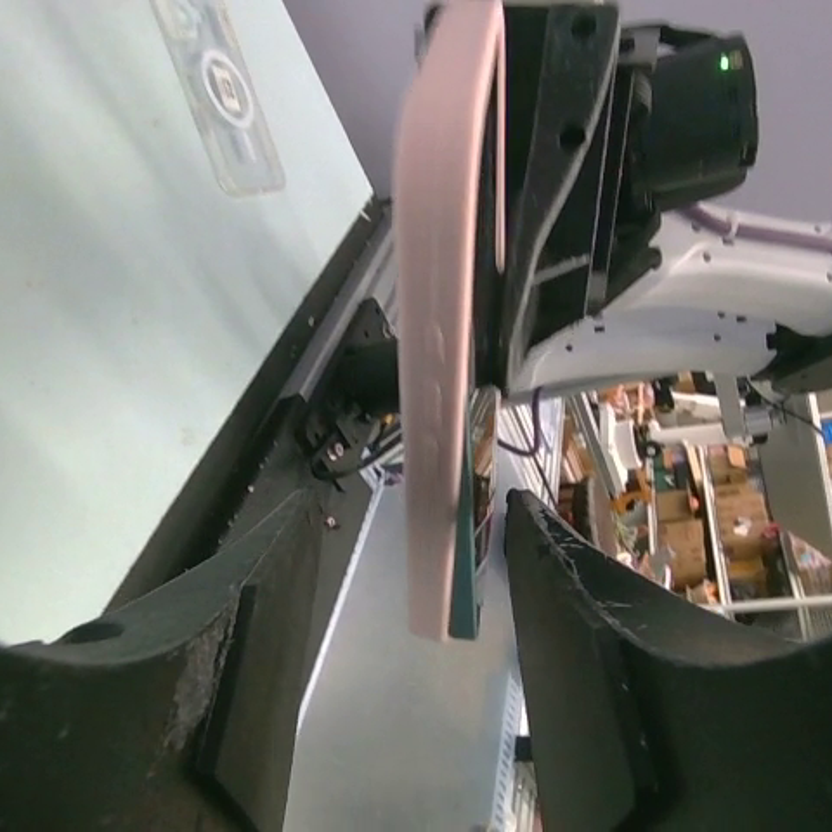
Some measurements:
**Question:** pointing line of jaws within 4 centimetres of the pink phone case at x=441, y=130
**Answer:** no

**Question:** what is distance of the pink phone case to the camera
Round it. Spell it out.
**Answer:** ten centimetres

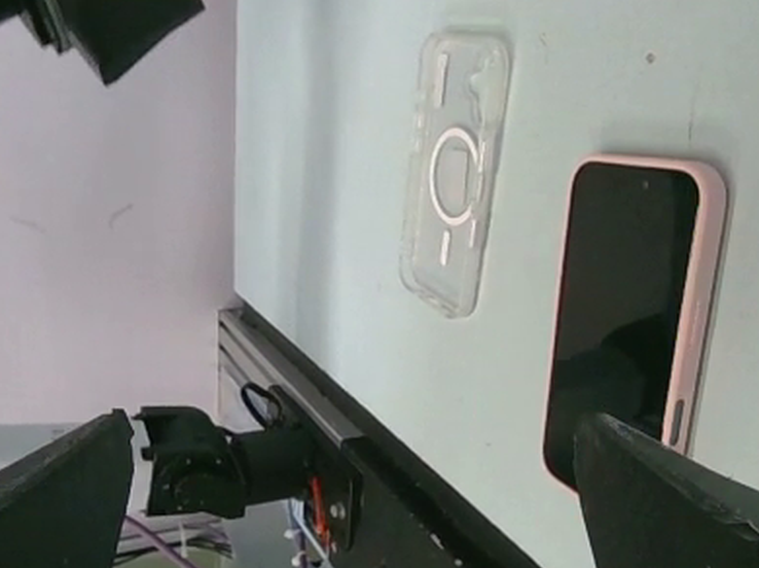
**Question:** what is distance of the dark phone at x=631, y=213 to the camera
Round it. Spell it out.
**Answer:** thirty centimetres

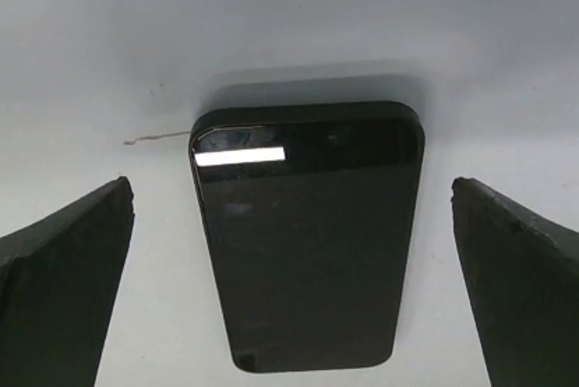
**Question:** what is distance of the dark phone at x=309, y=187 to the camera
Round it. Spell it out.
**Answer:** eighteen centimetres

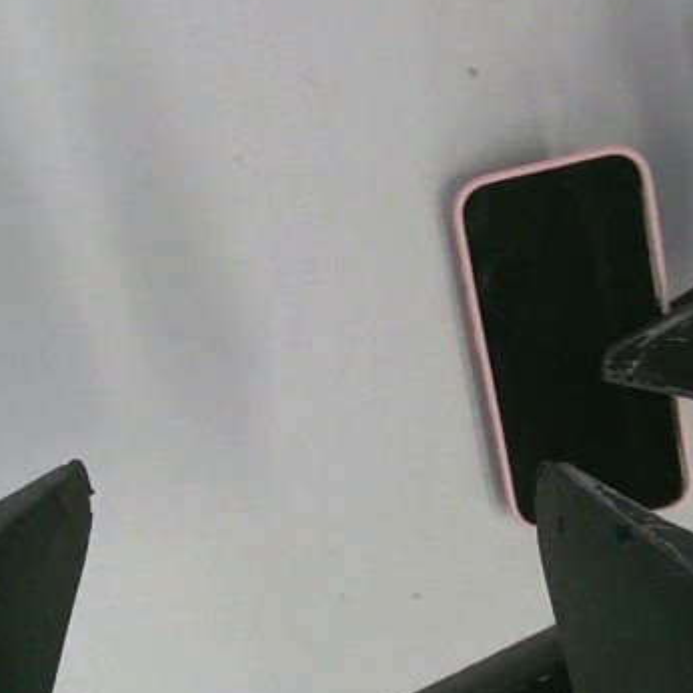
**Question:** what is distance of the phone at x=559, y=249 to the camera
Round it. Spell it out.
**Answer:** thirty-three centimetres

